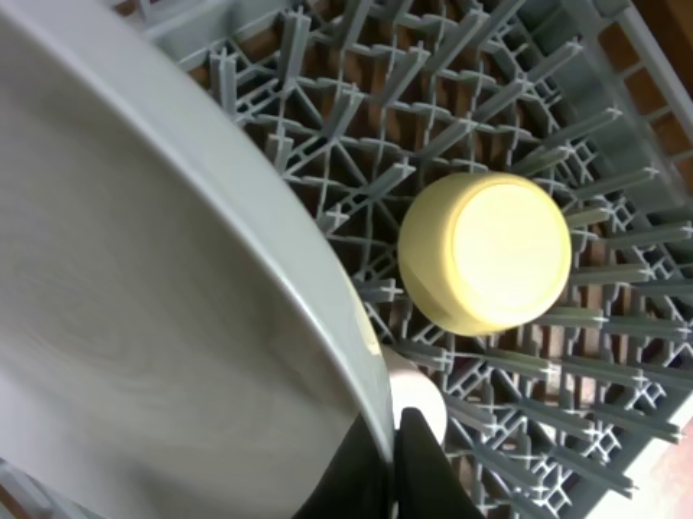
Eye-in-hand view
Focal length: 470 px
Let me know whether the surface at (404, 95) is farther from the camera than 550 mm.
Nope.
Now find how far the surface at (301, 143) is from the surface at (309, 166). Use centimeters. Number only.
2
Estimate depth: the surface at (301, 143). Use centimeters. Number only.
35
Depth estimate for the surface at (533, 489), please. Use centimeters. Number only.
36
